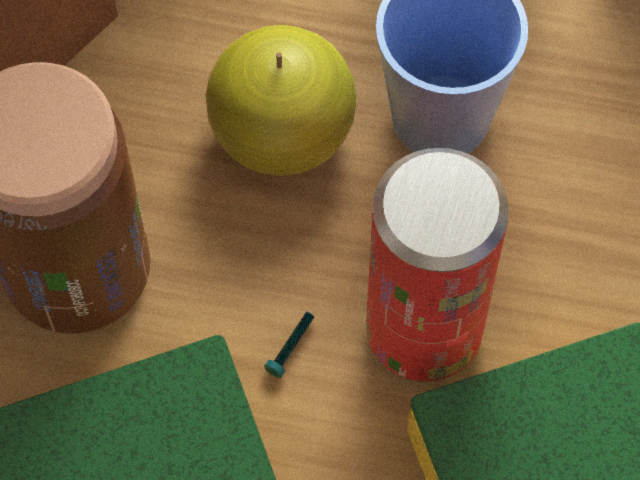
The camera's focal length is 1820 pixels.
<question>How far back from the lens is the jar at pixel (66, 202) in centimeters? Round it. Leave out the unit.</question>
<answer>71</answer>
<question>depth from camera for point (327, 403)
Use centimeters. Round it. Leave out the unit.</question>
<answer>81</answer>
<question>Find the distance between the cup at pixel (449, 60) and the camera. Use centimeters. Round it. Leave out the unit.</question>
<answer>87</answer>
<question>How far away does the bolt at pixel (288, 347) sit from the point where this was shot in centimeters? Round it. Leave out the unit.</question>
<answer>82</answer>
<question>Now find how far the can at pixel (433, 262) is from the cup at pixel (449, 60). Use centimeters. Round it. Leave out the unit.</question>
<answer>19</answer>
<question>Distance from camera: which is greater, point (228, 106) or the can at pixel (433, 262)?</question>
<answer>point (228, 106)</answer>
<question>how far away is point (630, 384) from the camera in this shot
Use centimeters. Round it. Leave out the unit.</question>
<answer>77</answer>
